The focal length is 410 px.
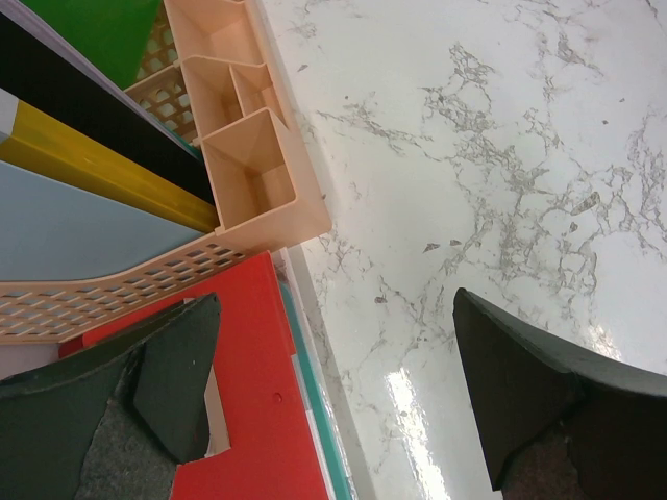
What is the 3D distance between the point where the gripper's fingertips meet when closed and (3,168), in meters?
0.157

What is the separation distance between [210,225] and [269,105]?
0.152 m

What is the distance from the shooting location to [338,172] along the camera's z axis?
0.385 metres

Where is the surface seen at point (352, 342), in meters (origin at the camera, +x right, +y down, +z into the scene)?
(0.012, 0.078, 0.352)

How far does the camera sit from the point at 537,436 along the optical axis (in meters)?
0.087

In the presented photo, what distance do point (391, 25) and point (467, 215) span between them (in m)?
0.207

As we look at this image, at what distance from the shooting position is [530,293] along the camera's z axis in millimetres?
322

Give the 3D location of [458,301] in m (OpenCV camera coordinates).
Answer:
(0.042, 0.018, 0.145)

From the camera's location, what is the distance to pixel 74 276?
0.984 ft

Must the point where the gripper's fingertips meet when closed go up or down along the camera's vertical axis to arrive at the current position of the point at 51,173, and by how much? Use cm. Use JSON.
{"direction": "up", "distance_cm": 5.7}

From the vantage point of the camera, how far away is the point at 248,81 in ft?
1.276

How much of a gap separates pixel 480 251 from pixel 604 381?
278mm

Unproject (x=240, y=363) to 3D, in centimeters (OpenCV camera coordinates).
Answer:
(-8.1, 9.1, 33.2)

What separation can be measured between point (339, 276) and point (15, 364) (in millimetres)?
324

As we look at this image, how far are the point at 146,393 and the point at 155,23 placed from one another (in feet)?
1.316

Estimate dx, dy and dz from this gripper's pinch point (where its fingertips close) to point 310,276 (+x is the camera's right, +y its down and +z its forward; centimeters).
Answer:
(-2.5, 0.4, 22.4)

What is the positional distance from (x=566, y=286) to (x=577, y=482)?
0.908 feet

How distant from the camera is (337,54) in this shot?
0.410 meters

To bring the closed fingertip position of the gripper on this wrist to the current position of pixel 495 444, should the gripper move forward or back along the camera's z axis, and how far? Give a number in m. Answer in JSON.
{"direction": "back", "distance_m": 0.039}

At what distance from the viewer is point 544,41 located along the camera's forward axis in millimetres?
356

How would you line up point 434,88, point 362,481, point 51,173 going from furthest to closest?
point 434,88
point 362,481
point 51,173

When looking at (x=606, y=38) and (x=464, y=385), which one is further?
(x=606, y=38)

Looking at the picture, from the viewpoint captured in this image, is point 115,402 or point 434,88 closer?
point 115,402

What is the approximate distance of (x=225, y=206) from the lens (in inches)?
12.48

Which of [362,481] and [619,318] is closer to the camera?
[619,318]

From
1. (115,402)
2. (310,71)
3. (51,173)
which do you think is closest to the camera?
(115,402)

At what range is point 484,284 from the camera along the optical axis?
33.2 centimetres
